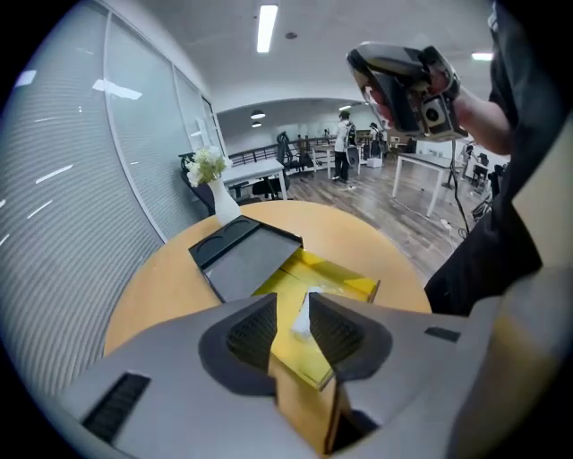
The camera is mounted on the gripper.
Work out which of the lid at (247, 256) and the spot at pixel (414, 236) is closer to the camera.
That's the lid at (247, 256).
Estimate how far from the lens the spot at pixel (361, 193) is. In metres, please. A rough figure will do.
Roughly 2.27 m from the viewpoint.
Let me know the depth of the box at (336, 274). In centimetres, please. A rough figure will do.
Estimated at 27 cm.
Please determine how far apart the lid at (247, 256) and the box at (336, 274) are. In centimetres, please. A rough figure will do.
Looks like 20 cm.
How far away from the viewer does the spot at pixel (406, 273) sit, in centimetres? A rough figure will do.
It's 25 cm away.
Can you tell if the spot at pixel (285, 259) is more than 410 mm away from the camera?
No.
